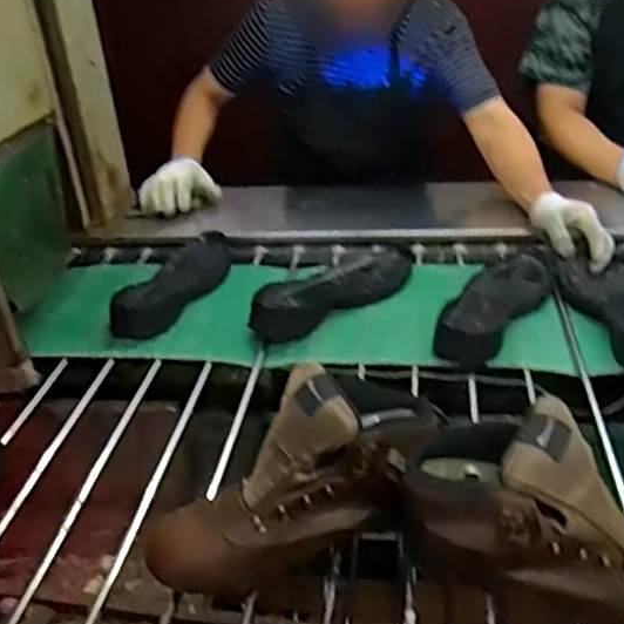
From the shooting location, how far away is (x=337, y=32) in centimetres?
136.6

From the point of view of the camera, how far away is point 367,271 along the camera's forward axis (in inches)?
43.00

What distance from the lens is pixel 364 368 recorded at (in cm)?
90.6

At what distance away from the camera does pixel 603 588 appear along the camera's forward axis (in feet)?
1.76

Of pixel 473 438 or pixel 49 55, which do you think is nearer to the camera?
pixel 473 438

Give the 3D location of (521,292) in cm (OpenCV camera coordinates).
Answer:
(31.3, -2.9, 102.7)

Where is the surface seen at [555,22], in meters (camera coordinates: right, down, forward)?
(0.484, -0.575, 1.360)

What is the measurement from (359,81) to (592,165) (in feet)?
1.65

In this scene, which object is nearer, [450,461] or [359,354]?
[450,461]

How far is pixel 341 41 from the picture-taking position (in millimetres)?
1386

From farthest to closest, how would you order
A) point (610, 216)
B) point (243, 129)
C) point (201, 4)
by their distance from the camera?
point (201, 4) → point (243, 129) → point (610, 216)

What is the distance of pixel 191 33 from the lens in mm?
1723

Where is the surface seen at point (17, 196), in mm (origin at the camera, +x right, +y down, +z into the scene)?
(-425, -167, 995)

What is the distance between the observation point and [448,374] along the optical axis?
0.89 metres

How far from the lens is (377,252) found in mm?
1138

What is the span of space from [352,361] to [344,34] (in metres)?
0.78

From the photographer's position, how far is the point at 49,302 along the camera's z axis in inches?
42.04

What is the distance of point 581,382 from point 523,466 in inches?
15.15

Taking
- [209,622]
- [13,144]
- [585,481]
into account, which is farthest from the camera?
[13,144]

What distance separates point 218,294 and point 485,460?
62.0cm

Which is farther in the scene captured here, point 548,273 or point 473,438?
point 548,273

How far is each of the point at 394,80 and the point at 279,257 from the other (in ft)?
1.73

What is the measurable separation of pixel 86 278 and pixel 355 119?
0.69 m
